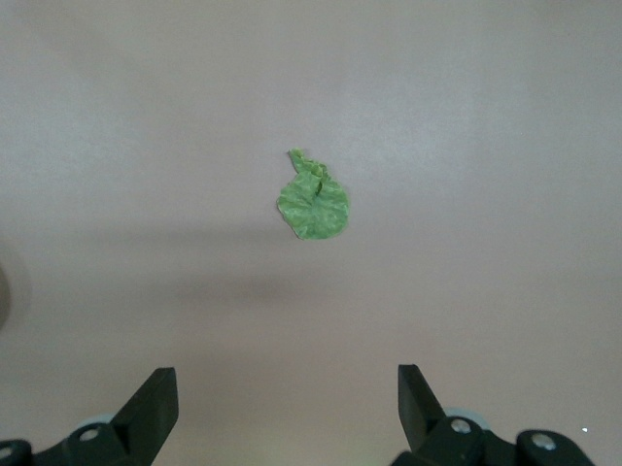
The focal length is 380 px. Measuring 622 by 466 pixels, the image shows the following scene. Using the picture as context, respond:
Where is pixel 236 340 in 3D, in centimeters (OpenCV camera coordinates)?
(-12.9, 17.8, 63.3)

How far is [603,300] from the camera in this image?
60.2 cm

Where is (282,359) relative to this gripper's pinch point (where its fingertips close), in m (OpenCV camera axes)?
(-0.042, 0.152, 0.472)

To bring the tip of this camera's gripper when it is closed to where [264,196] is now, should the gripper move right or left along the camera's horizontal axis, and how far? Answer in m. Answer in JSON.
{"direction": "left", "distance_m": 0.066}

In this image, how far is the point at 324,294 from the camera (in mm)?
618

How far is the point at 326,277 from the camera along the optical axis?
61.3 centimetres

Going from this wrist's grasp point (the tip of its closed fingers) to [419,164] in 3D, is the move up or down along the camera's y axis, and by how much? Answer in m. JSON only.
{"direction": "up", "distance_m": 0.168}

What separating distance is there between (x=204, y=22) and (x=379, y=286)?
48.9cm

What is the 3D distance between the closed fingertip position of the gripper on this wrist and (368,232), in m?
0.452

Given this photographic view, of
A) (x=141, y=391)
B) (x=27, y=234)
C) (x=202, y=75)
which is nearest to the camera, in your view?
(x=141, y=391)

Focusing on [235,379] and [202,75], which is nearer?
[202,75]

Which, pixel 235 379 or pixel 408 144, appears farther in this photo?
pixel 235 379

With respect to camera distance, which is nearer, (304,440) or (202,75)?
(202,75)

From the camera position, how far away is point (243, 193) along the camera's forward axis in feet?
1.960

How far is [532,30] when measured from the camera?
21.52 inches

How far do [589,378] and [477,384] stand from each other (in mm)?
184

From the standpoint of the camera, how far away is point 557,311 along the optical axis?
1.994 ft

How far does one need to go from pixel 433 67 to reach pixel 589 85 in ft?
0.763

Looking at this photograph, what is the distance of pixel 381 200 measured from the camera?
592mm

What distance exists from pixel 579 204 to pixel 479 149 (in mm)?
181

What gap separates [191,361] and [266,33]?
544 millimetres

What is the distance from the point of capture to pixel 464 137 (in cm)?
57.3

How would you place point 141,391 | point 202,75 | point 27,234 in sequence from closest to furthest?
point 141,391
point 202,75
point 27,234

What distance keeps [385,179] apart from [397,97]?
12.4cm

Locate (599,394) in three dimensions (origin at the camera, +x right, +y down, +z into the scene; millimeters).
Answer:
(480, 269, 626)

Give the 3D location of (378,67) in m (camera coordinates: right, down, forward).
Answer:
(0.098, -0.251, 0.562)

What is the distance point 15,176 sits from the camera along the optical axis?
23.79 inches
